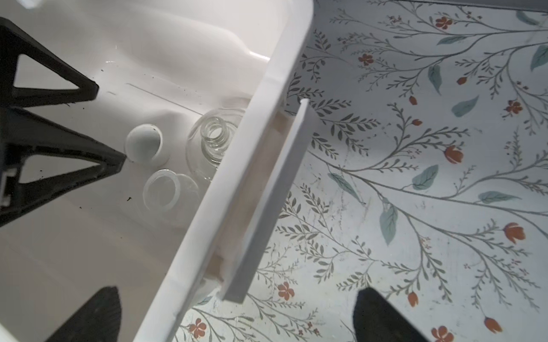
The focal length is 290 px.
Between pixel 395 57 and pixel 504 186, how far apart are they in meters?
0.15

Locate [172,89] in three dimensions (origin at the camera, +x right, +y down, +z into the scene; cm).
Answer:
(-13.0, -9.8, 34.4)

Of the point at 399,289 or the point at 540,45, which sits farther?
the point at 540,45

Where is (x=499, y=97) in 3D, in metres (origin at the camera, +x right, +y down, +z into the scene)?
(0.220, -0.071, 0.311)

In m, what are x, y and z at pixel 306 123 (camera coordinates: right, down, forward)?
(0.015, -0.022, 0.143)

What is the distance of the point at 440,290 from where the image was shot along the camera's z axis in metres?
0.28

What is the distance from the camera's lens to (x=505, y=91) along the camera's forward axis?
0.31 meters

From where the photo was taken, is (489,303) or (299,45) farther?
(489,303)

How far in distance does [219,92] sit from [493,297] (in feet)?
0.99

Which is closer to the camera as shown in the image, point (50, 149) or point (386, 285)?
point (50, 149)

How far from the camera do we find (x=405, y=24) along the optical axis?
1.117 feet

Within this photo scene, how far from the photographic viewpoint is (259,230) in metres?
0.13

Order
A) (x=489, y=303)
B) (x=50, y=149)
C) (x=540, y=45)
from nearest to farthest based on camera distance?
1. (x=50, y=149)
2. (x=489, y=303)
3. (x=540, y=45)

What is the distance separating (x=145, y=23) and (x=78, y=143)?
152mm

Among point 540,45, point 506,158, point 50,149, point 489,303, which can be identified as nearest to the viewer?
point 50,149

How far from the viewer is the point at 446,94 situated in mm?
316

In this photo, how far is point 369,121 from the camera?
0.32m

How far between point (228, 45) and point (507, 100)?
279 mm

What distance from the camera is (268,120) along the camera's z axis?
5.57 inches

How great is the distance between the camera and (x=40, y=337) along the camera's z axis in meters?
0.14

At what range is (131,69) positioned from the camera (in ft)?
1.17

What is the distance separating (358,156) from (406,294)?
121 millimetres

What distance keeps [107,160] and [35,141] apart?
49 millimetres
